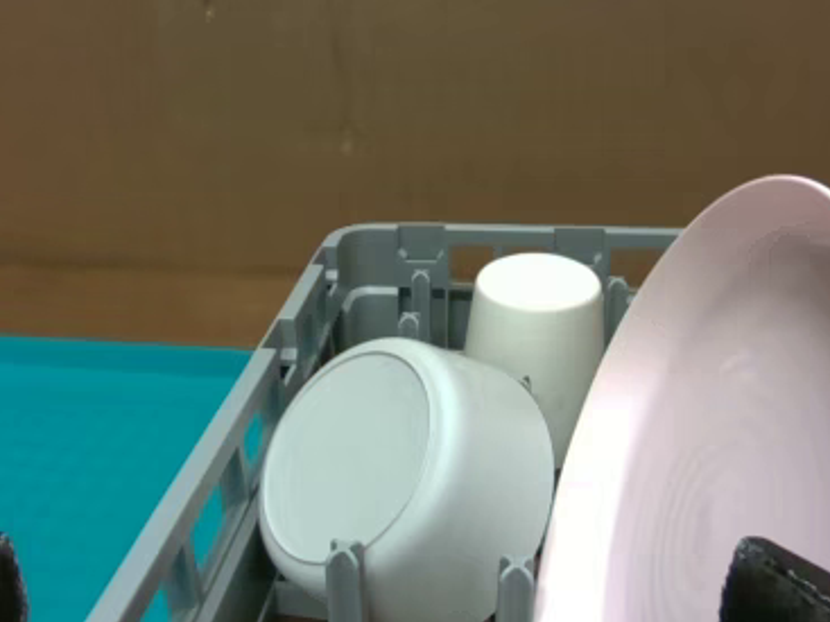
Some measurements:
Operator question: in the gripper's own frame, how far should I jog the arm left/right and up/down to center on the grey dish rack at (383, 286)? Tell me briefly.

Move the gripper 0.7 centimeters right and 11.2 centimeters down.

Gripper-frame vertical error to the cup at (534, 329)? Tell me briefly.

It's 6.9 centimeters down.

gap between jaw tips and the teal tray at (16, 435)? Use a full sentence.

Measured at the fingertips, my distance to the teal tray at (16, 435) is 41.3 centimeters.

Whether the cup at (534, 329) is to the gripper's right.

yes

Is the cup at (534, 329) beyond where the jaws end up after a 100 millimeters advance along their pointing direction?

yes

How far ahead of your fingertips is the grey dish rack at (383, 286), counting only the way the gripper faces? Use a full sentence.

In the gripper's forward direction, the gap from the tips to the grey dish rack at (383, 286) measures 36.2 centimeters.

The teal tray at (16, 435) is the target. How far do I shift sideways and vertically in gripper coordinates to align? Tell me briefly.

Move 21.7 centimeters left and 18.5 centimeters down.

